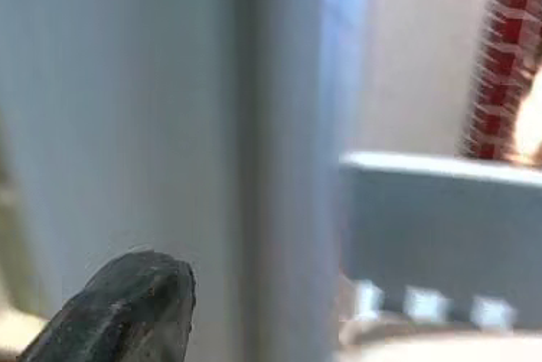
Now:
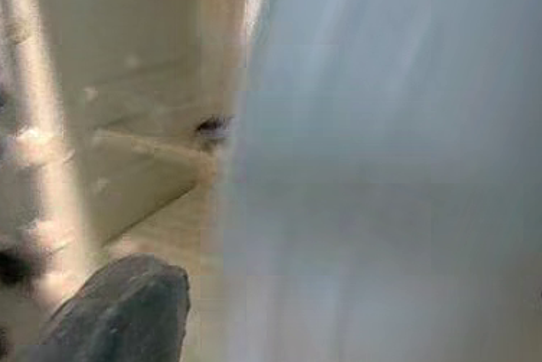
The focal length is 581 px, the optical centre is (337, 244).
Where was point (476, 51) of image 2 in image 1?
out of view
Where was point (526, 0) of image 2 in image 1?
out of view
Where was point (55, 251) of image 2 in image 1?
out of view
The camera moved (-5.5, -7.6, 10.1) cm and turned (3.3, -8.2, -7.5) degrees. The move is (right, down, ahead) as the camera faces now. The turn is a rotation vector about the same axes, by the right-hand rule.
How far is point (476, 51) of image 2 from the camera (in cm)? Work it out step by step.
In image 1: out of view, so can't triangulate
Depth ≈ 9.4 cm
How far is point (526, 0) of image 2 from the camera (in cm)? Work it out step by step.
In image 1: out of view, so can't triangulate
Depth ≈ 9.1 cm
